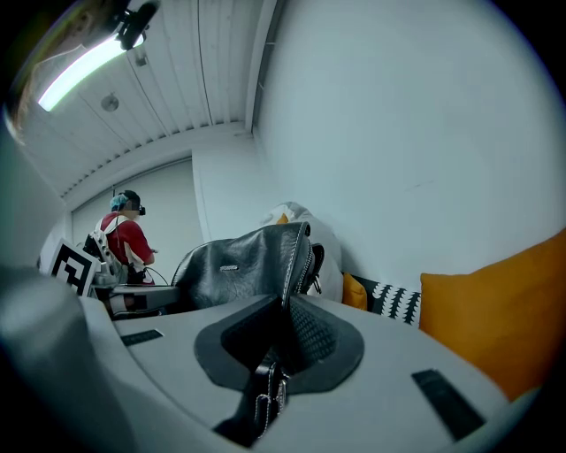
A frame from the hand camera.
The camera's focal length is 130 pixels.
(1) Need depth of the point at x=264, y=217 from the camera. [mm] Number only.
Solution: 877
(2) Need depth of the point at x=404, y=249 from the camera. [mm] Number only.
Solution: 378
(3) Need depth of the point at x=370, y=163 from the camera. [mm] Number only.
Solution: 442
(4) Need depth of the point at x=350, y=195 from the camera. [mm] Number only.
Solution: 581
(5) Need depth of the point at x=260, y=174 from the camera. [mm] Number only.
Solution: 1849
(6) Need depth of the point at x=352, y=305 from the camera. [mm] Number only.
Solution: 456
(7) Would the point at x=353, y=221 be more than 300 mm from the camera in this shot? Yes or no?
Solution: yes
